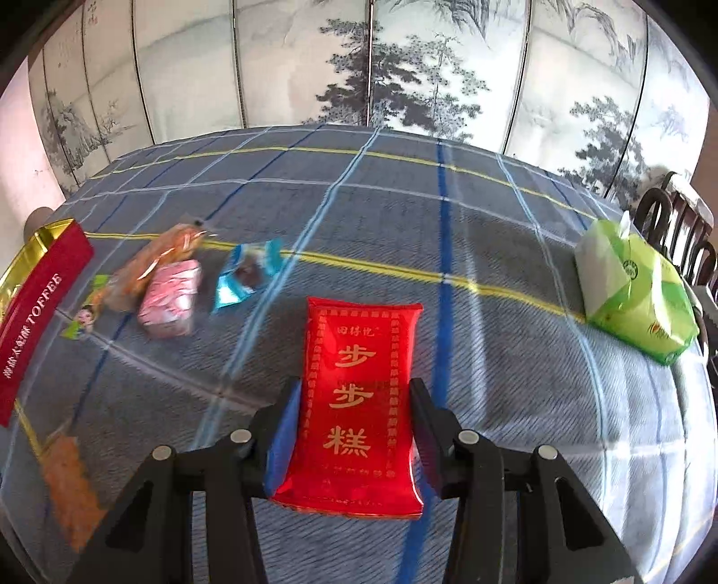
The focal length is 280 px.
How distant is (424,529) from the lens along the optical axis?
0.284ft

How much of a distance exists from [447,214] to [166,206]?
299 mm

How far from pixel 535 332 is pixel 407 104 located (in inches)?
33.97

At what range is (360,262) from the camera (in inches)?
7.23

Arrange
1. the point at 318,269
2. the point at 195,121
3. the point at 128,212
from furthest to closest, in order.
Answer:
the point at 195,121 → the point at 128,212 → the point at 318,269

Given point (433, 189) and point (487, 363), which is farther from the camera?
point (433, 189)

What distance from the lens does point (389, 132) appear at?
1.283 ft

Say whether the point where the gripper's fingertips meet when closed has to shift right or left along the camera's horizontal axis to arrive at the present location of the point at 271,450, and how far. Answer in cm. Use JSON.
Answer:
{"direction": "left", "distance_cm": 2.6}

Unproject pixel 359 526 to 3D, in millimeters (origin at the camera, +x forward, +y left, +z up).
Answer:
(89, -2, -89)

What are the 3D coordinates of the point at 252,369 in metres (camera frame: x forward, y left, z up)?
(0.134, 0.052, -0.030)

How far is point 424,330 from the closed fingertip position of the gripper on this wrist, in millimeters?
51

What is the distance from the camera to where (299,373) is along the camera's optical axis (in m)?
0.133

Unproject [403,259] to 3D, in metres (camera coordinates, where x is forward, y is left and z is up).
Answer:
(0.186, -0.035, 0.035)

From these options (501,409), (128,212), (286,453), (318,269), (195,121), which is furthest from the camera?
(195,121)

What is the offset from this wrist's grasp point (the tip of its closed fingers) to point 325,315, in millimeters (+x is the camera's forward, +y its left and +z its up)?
(9, 15, 34)

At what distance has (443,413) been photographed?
0.303ft

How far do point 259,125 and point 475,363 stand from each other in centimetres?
110.4

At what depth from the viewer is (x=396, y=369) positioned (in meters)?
0.117

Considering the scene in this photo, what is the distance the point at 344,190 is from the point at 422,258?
0.115m

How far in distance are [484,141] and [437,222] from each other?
83.1cm

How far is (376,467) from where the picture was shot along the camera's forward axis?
0.303 ft

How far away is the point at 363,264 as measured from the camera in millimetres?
182

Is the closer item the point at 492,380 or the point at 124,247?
the point at 492,380

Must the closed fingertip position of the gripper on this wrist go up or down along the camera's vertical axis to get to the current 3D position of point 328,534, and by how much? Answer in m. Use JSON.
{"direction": "down", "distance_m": 0.056}

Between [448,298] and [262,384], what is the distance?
0.119 metres

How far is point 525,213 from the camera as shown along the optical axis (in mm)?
245

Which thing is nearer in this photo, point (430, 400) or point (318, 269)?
point (430, 400)
